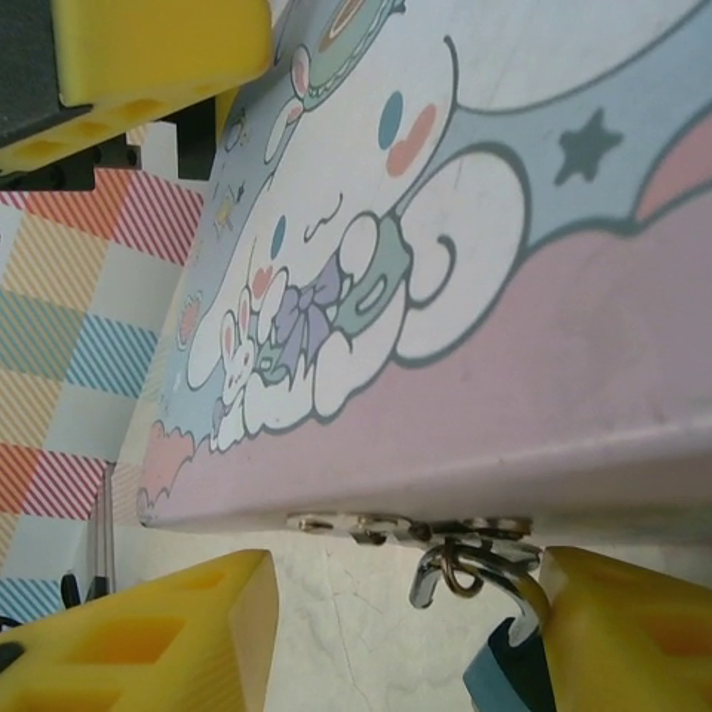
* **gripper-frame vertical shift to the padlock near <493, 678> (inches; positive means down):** 0.8
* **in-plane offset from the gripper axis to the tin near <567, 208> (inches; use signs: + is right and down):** [0.4, -2.5]
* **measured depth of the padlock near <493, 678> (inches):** 3.9
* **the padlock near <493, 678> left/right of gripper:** right
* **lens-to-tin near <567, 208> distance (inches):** 1.7
